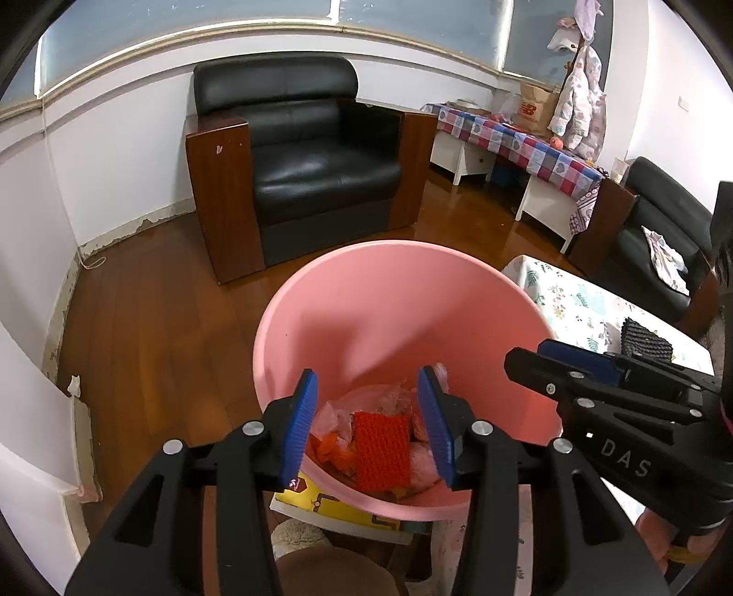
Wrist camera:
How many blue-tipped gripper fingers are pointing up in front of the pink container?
There are two blue-tipped fingers in front of it.
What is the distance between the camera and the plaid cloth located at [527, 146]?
approximately 121.6 cm
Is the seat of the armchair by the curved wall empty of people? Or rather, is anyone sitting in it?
No, nobody is sitting in it.
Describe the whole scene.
A black gripper with blue pads is held in front of a round pink container with a red textured square and some plastic bags inside. Behind it is a room with a dark wooden floor, white walls, and black seats with wooden sides. A table with a checked cloth stands near the windows, and a table with a patterned white cloth is on the right.
